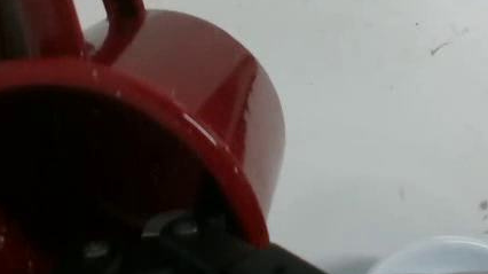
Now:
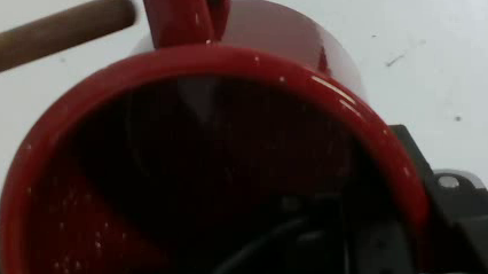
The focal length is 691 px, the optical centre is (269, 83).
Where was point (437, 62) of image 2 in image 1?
[480, 50]
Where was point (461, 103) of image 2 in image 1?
out of view
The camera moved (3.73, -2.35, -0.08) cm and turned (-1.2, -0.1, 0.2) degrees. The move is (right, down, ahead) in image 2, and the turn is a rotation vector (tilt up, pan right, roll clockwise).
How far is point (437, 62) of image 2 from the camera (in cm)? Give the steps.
Match in image 1: (480, 50)
Lens distortion: small
Corrected for the turn = (480, 50) rotated by (1.2, 0.1, -0.2) degrees = (481, 35)
Shift in x = 481 - 437 = 44 px
Pixels from centre = 481 - 269 = 212 px
Depth = (focal length * move right - pixels from centre * move ahead) / shift = (691 * 3.73 - 212 * (-0.08)) / 44 = (2577.43 - (-16.96)) / 44 = 2594.39 / 44 = 59.0 cm
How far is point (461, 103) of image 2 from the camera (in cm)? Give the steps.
Match in image 1: out of view, so can't triangulate
Depth by eye ≈ 56.6 cm
